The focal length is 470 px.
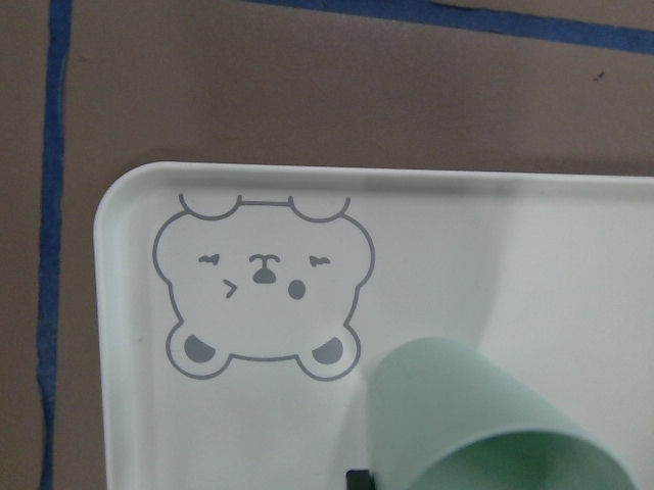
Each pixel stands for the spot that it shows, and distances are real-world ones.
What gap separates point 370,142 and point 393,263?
0.058m

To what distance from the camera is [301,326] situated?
22.7 centimetres

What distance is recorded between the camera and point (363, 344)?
0.229 metres

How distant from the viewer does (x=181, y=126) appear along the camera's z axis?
0.695 feet

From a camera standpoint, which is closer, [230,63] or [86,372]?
[230,63]

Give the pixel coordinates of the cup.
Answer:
(481, 428)

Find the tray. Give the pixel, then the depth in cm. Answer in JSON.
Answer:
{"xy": [133, 305], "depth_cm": 21.9}

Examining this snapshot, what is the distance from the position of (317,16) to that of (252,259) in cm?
11.2

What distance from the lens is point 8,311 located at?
0.733 ft

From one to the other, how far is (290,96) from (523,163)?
11.1 cm

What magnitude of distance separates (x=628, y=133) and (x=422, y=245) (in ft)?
0.354

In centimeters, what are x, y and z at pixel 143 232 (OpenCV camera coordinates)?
(-8.4, -0.5, 21.4)

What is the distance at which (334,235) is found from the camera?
0.220 m

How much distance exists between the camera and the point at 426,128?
0.215m

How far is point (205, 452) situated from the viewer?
235 mm

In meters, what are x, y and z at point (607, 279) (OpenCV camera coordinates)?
(0.134, 0.017, 0.227)

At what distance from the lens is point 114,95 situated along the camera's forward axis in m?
0.209
